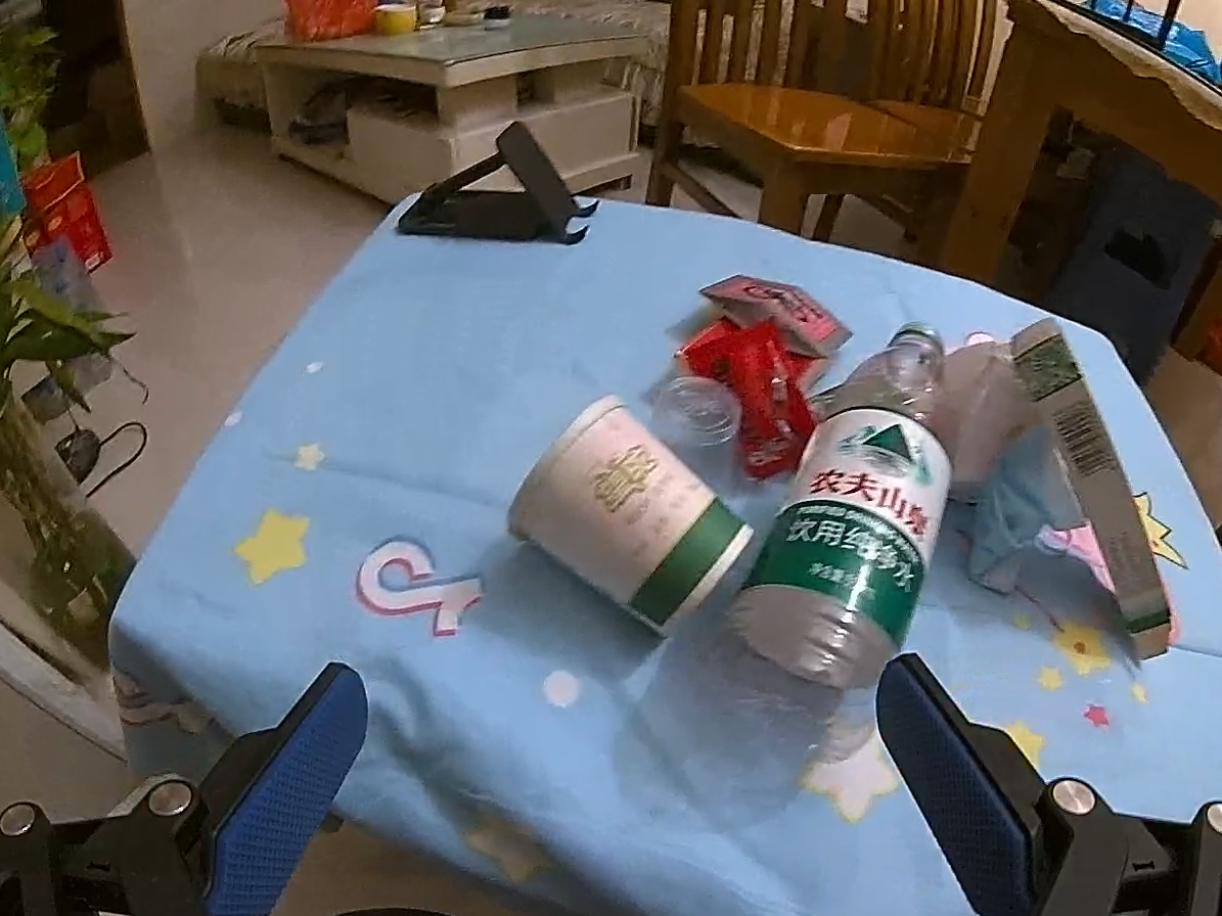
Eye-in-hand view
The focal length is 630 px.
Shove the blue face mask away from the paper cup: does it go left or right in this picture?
right

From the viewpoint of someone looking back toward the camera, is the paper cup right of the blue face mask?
yes

